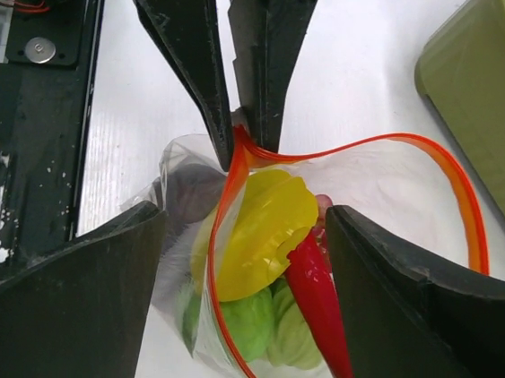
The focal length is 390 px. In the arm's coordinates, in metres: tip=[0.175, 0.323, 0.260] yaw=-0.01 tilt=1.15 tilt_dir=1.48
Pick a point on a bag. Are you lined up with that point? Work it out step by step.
Bag: pixel (240, 266)
Spot straight below the gripper: (236, 214)
Gap right in the image ≈ 0.013 m
Gap up in the image ≈ -0.021 m
Image right, in the arm's axes = (cos(yaw), sin(yaw)) = (cos(-0.01), sin(-0.01)) = (1.000, -0.010)
Image up, in the arm's axes = (-sin(yaw), cos(yaw)) = (0.010, 1.000)
Move = gap right × image right + gap up × image up = 0.013 × (1.000, -0.010) + (-0.021) × (0.010, 1.000) = (0.013, -0.021) m
New position = tip + move = (0.175, 0.323) + (0.013, -0.021) = (0.188, 0.302) m
Distance to move = √(0.013² + (-0.021)²) = 0.025 m
Lined up (within 0.02 m)? 0.025 ≥ 0.02, so no
